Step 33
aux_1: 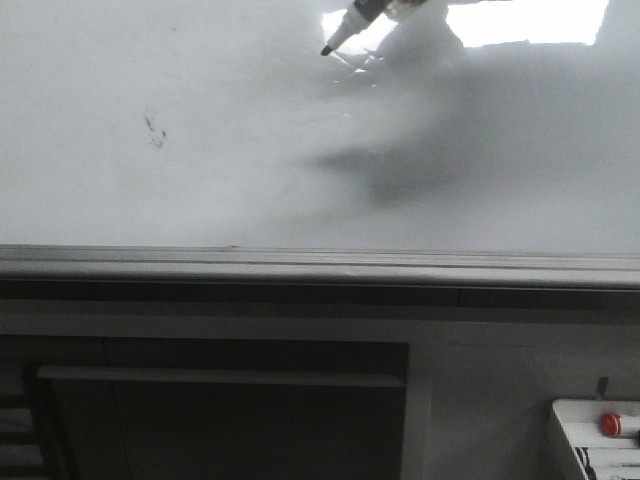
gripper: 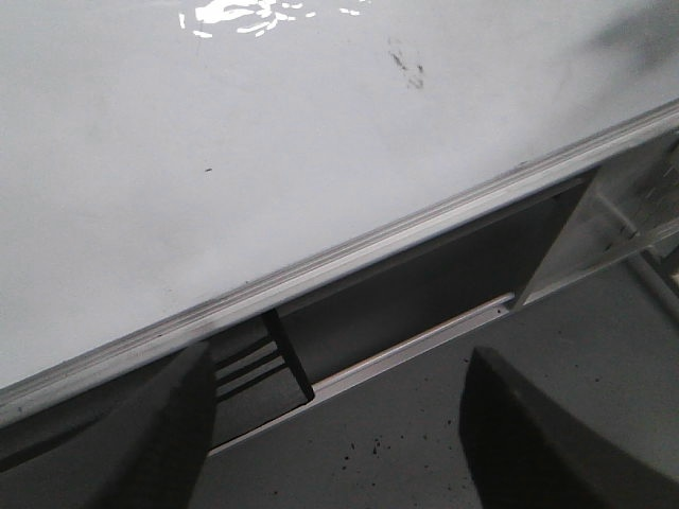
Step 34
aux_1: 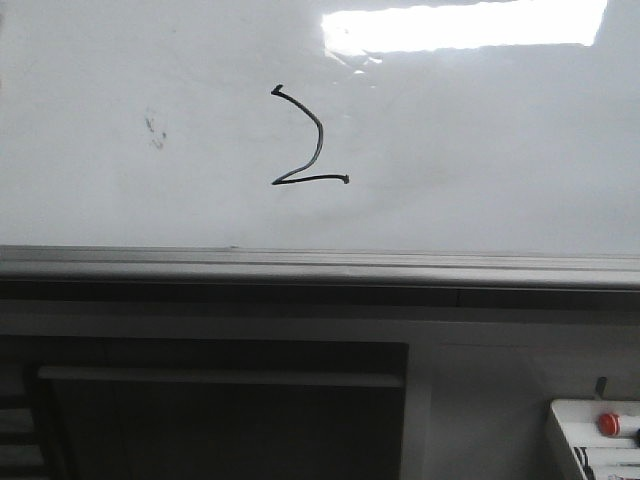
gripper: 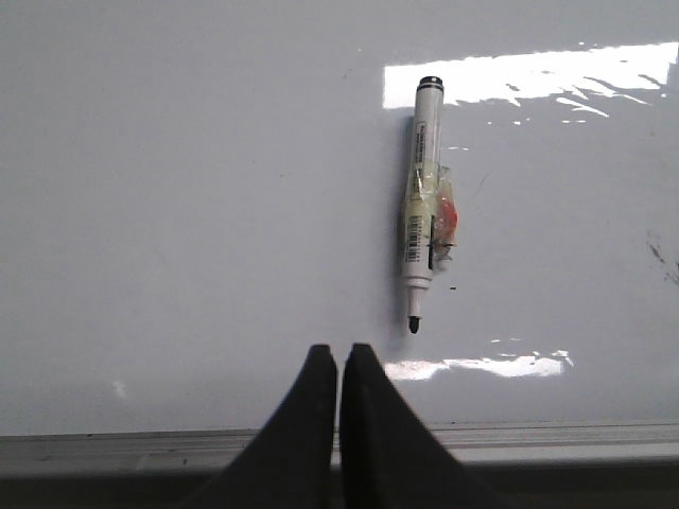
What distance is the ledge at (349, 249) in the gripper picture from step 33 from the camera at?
300 millimetres
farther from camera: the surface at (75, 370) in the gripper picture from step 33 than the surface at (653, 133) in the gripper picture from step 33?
no
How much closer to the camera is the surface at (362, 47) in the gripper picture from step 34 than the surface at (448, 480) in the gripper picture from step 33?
675 millimetres
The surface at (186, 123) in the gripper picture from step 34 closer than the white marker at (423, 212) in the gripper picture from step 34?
no
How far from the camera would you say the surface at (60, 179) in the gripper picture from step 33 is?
237 millimetres
